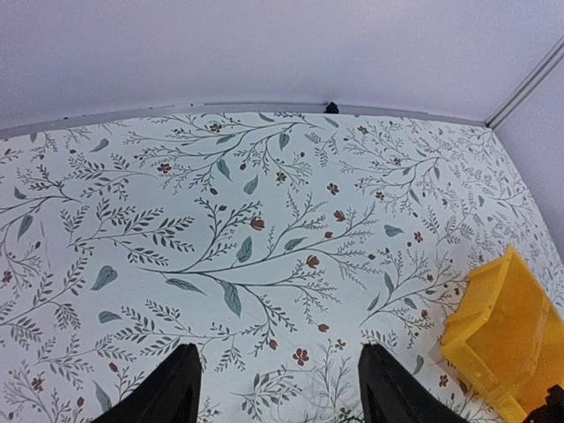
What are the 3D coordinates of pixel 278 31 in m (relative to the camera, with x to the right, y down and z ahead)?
(0.000, -0.228, 0.344)

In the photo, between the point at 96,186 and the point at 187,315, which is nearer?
the point at 187,315

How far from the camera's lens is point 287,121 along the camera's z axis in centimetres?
42.7

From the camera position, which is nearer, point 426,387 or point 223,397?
point 223,397

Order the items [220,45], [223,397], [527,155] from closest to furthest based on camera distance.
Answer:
[223,397] → [220,45] → [527,155]

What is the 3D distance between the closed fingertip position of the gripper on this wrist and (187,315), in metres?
0.198

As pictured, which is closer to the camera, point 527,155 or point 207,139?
point 207,139

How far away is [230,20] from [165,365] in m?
0.360

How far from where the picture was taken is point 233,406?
23.3 cm

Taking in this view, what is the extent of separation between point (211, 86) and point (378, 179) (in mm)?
276

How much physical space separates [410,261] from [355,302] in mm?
106

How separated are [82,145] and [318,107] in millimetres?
364

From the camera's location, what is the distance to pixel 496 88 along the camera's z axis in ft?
1.867

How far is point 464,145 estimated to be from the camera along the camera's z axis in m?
0.562

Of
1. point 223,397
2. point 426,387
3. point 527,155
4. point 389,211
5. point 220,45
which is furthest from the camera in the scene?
point 527,155

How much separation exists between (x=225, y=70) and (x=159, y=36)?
10.6 centimetres

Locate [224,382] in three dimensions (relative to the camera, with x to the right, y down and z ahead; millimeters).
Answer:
(-51, 161, 243)

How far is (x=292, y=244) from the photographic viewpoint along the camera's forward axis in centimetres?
33.3

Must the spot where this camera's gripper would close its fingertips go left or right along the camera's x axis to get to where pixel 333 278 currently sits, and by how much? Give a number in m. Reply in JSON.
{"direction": "right", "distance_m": 0.061}

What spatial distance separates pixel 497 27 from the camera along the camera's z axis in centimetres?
39.3

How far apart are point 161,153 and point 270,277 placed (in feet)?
0.637

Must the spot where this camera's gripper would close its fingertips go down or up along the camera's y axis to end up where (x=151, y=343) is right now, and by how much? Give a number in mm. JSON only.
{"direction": "down", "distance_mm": 74}

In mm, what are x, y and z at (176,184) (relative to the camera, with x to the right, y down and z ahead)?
(-116, -26, 328)

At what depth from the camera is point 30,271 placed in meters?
0.230

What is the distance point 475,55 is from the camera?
45.4cm

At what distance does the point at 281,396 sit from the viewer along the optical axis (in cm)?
24.9

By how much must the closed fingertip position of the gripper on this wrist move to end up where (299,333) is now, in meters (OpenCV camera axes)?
(0.020, 0.076, 0.192)
